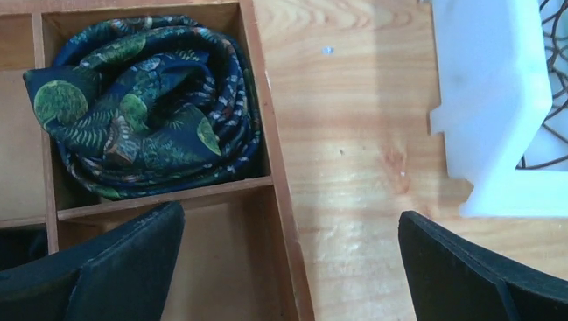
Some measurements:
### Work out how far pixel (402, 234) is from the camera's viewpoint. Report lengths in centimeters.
Its depth is about 14.4 centimeters.

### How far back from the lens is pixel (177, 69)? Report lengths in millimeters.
142 millimeters or so.

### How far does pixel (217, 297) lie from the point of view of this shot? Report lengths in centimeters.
It's 18.0 centimeters away.

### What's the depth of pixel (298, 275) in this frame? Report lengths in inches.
About 5.9 inches from the camera.

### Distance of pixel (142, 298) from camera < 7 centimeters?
nope

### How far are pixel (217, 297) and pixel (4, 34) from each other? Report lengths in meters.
Somewhere around 0.146 meters.

